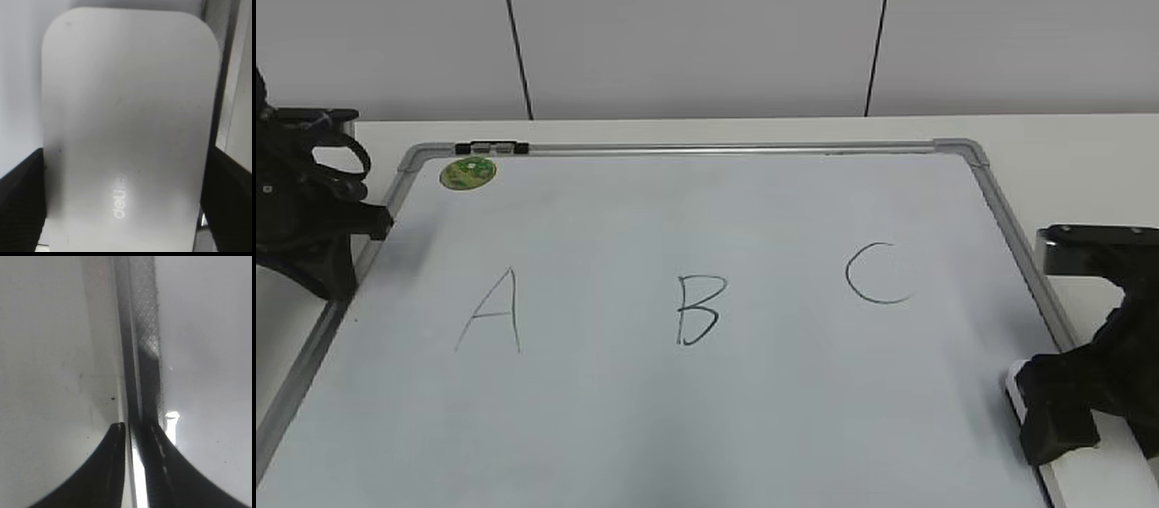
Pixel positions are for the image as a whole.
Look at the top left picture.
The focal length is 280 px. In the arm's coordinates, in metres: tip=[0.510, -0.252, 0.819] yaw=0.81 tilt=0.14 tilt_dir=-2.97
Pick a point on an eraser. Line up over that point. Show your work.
Eraser: pixel (126, 128)
Spot straight below the gripper: (124, 164)
Offset right in the image ~ 0.003 m
Offset up in the image ~ 0.023 m
Image right, in the arm's axes = (cos(yaw), sin(yaw)) = (cos(0.81), sin(0.81)) = (0.689, 0.724)
Image up, in the arm's axes = (-sin(yaw), cos(yaw)) = (-0.724, 0.689)
Move = offset right * image right + offset up * image up = 0.003 * (0.689, 0.724) + 0.023 * (-0.724, 0.689) = (-0.015, 0.018) m
Target = tip + move = (0.510, -0.252) + (-0.015, 0.018) = (0.495, -0.234) m
Distance to move = sqrt((-0.015)**2 + 0.018**2) = 0.023 m
Lined up before moving (within 0.02 m)? 0.023 >= 0.02, so no
